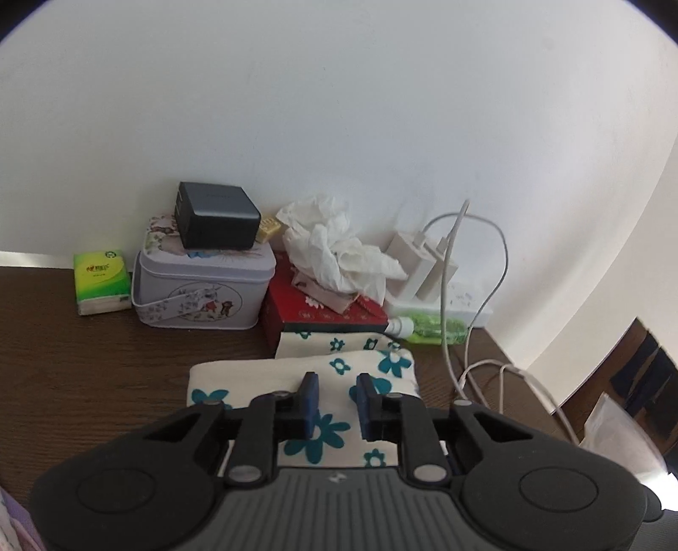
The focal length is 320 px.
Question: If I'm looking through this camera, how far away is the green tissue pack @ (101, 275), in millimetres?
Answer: It's 206 mm away.

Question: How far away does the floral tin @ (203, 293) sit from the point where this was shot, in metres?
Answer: Depth: 0.218 m.

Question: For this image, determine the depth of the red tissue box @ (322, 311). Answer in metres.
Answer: Approximately 0.269 m.

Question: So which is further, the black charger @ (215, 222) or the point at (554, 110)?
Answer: That's the point at (554, 110).

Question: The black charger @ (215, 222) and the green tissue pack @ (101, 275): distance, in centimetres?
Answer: I'd say 11.4 cm.

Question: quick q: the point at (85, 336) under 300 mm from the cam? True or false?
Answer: true

